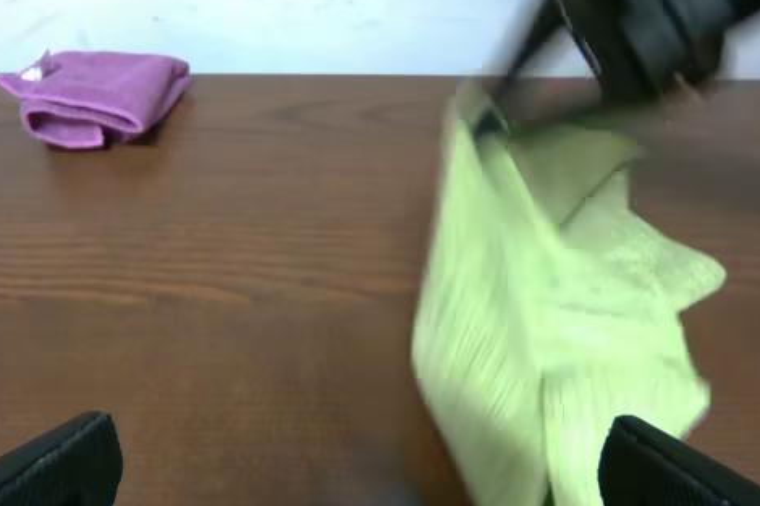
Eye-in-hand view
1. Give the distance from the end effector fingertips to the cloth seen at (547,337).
~22.3 centimetres
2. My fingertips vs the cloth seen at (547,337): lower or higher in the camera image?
lower
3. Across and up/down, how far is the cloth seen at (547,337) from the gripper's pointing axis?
right: 10.6 centimetres, then down: 9.6 centimetres
